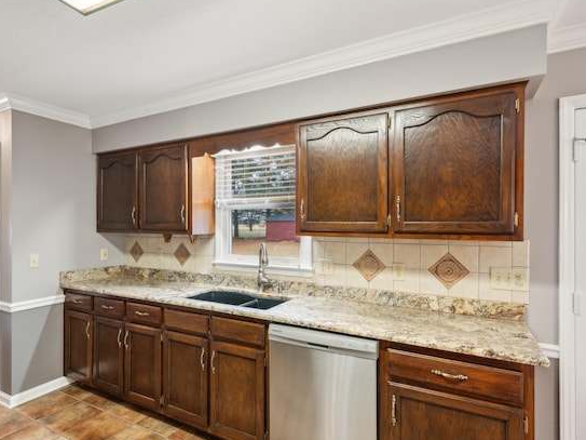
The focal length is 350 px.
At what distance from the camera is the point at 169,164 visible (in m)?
2.95

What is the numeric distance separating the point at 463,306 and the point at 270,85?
1.85 m

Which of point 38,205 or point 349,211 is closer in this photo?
point 349,211

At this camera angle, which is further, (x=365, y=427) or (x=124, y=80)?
(x=124, y=80)

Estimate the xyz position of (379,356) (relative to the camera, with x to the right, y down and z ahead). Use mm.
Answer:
(429, 682, 1818)

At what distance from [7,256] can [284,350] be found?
244 cm

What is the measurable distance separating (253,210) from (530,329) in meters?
2.05

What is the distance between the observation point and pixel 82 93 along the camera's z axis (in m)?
2.70

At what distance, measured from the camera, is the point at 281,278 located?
9.18 feet

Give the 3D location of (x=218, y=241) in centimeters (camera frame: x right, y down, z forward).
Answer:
(-67, 19, 316)

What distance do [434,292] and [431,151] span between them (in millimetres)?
875

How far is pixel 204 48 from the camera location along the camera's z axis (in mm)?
2039

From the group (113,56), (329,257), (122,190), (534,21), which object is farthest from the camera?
(122,190)

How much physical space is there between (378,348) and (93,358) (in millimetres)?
2443

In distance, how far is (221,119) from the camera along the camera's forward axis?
2619 millimetres

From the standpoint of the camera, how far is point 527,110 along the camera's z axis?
2041 millimetres

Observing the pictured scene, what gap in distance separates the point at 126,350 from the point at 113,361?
20cm

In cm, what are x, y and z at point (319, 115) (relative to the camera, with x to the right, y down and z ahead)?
(17, -67, 226)

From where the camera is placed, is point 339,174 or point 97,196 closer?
point 339,174

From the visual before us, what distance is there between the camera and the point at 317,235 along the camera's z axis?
2322mm

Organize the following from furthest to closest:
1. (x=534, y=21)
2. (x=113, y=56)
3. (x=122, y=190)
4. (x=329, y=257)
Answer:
(x=122, y=190), (x=329, y=257), (x=113, y=56), (x=534, y=21)

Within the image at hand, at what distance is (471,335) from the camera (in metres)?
1.79

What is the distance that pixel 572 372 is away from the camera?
1933mm
